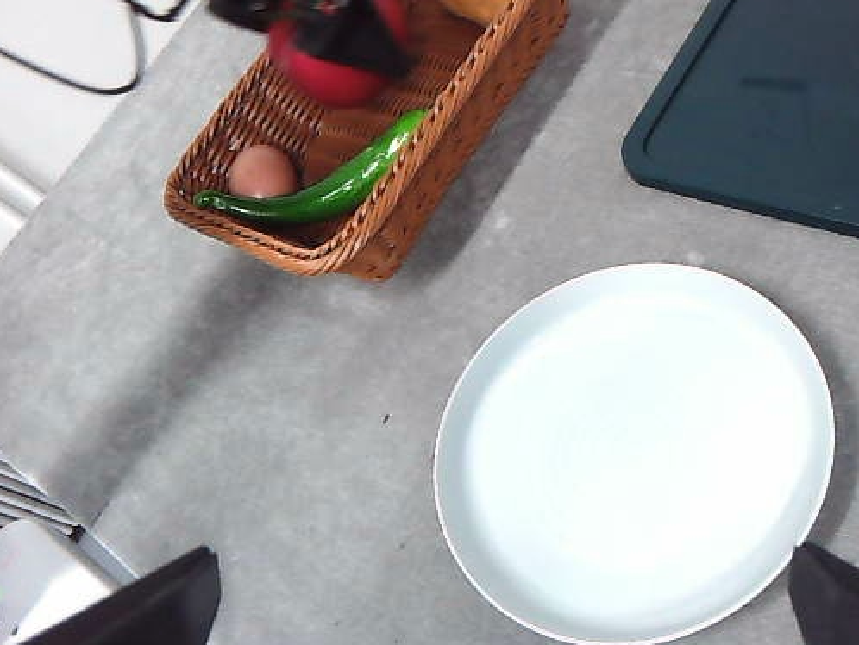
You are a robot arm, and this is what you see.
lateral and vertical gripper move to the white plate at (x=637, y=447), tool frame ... 0.062 m to the right / 0.087 m down.
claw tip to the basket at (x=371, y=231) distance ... 0.334 m.
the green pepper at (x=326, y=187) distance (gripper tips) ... 0.422 m.
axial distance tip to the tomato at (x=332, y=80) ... 0.418 m.
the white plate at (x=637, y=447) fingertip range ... 0.248 m.
